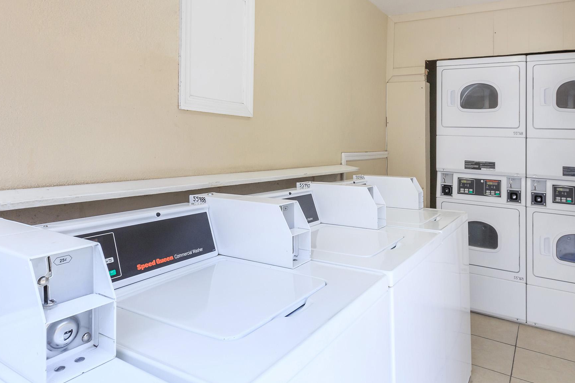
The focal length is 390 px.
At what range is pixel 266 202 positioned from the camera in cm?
127

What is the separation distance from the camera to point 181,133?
160 centimetres

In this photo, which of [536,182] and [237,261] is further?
[536,182]

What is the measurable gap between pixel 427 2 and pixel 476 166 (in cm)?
143

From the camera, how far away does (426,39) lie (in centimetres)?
329

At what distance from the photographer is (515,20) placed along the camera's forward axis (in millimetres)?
2936

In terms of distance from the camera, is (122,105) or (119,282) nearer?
(119,282)

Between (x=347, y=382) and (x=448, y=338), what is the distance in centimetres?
107

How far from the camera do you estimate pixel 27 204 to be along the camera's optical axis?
1018 millimetres

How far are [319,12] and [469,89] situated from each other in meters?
1.53

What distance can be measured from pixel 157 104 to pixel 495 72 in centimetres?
272

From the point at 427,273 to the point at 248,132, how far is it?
1043 mm

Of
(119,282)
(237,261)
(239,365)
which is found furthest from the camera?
(237,261)

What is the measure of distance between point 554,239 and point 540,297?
1.57 ft

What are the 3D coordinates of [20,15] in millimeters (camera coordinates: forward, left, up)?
(1140, 741, 496)

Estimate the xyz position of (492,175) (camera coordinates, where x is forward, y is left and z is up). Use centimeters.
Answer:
(309, -171, 13)

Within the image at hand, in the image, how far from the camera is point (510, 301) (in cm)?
307

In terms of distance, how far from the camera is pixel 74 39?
1.25m

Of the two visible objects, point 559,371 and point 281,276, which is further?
point 559,371

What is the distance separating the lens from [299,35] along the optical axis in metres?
2.27

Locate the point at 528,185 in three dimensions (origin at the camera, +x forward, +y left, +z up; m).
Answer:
(2.95, -1.92, 0.05)

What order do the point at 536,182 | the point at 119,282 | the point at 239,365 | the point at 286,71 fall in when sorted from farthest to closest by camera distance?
the point at 536,182 > the point at 286,71 > the point at 119,282 > the point at 239,365

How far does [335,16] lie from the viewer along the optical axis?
8.60ft
